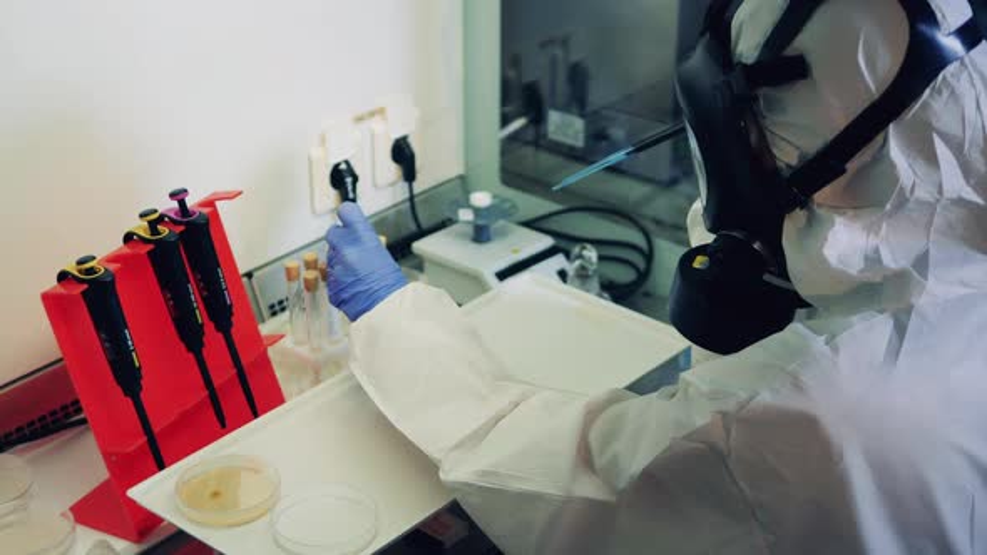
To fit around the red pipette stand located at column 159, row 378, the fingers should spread 0.21 metres.
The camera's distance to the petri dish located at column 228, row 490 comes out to 1.19 metres.
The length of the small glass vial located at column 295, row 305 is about 0.09 metres.
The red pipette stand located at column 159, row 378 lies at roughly 1.27 metres from the camera.
